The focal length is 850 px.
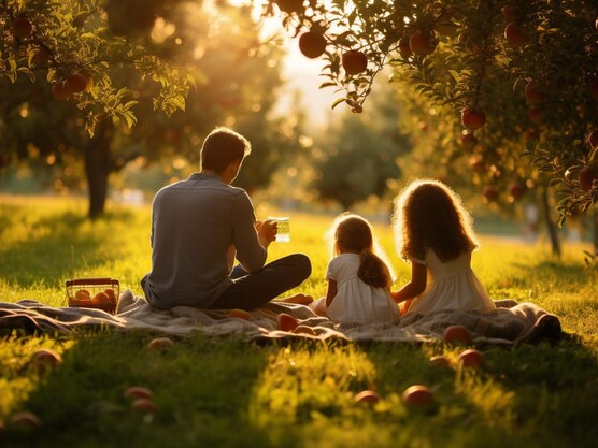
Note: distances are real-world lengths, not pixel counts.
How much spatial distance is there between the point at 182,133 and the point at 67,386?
1344 cm

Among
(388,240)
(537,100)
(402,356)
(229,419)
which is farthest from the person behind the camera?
(388,240)

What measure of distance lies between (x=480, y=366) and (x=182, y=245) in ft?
7.95

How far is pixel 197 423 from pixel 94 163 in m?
14.7

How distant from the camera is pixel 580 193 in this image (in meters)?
6.79

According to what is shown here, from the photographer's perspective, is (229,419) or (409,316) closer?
(229,419)

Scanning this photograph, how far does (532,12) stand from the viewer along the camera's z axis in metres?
6.09

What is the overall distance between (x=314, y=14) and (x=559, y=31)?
188cm

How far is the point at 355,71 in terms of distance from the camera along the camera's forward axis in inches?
236

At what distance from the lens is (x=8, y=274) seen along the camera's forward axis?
9.80m

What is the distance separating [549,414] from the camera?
4252 millimetres

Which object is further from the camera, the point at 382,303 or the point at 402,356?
the point at 382,303

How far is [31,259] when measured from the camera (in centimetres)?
1122

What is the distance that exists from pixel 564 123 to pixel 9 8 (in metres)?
5.64

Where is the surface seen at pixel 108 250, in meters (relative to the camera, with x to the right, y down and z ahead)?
(-2.79, 0.39, 12.35)

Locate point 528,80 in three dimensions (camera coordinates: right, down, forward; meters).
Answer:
(1.79, -1.12, 6.60)

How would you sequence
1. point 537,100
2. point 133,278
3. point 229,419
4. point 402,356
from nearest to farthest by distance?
1. point 229,419
2. point 402,356
3. point 537,100
4. point 133,278

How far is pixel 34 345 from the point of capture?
518 cm

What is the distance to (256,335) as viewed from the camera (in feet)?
18.3

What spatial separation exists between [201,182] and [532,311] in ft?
8.79

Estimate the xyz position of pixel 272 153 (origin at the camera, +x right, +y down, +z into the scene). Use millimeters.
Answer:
(-711, -1916, 22839)

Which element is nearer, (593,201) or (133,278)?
(593,201)

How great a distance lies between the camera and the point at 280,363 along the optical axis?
491 cm
